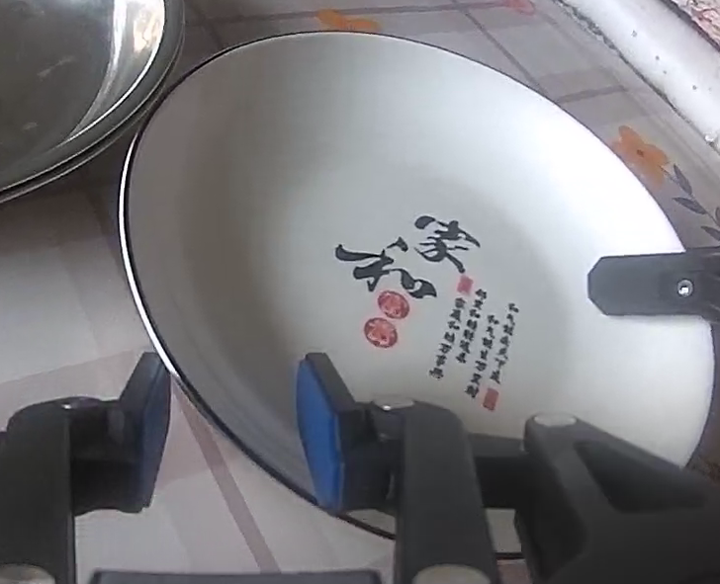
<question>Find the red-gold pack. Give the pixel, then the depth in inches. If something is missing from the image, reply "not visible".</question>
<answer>not visible</answer>
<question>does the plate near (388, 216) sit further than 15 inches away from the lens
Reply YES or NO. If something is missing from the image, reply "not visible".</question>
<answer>NO.</answer>
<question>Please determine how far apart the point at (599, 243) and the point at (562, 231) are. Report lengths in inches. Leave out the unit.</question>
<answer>0.5</answer>
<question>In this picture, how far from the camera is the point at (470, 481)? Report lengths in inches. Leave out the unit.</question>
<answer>3.4</answer>
